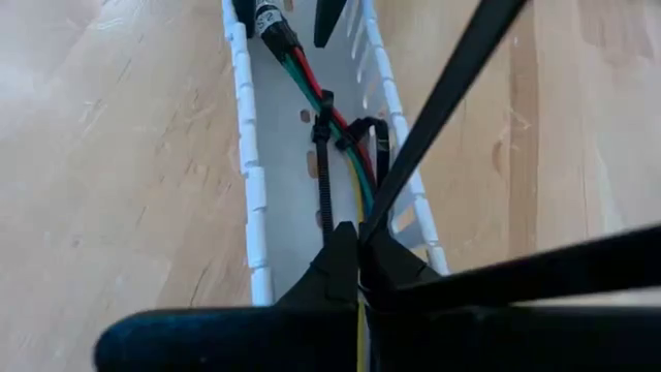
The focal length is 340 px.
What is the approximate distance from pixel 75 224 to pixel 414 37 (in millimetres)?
184

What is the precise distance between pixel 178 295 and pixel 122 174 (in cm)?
5.7

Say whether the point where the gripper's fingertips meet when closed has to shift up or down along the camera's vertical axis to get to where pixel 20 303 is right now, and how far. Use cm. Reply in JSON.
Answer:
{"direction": "down", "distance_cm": 2.2}

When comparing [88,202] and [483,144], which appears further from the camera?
[483,144]

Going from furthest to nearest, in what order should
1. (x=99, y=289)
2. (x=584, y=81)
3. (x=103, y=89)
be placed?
(x=584, y=81) > (x=103, y=89) > (x=99, y=289)

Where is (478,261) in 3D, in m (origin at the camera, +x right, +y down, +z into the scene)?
(0.061, 0.031, 0.136)

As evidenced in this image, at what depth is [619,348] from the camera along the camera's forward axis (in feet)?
0.122

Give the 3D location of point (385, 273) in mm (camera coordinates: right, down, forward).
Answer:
(12, 19, 74)

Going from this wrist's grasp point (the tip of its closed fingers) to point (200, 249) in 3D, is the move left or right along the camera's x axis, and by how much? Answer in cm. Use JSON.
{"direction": "left", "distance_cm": 6.0}

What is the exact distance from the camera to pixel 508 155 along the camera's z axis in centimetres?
15.9

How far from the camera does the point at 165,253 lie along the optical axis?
4.98 inches

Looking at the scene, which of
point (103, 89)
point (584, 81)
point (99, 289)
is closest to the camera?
point (99, 289)

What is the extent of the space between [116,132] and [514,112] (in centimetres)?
19.1

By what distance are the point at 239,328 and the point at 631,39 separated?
27.5 cm

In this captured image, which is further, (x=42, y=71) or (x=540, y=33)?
(x=540, y=33)

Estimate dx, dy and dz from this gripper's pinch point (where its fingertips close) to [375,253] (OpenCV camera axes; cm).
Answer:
(0.1, -0.2, -2.6)

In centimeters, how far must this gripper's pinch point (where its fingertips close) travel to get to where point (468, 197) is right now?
6.5

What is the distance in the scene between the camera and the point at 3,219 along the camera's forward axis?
126mm

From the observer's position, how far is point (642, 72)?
0.191m

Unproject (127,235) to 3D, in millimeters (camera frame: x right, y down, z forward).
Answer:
(-78, 19, 128)

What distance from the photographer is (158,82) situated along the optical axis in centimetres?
15.8

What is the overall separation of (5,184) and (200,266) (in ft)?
0.281

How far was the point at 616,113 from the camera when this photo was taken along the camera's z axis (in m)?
0.177

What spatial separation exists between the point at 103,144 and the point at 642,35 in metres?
0.305

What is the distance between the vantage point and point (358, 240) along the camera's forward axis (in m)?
0.093

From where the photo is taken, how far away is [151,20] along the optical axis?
0.567ft

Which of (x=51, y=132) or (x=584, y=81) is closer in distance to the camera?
(x=51, y=132)
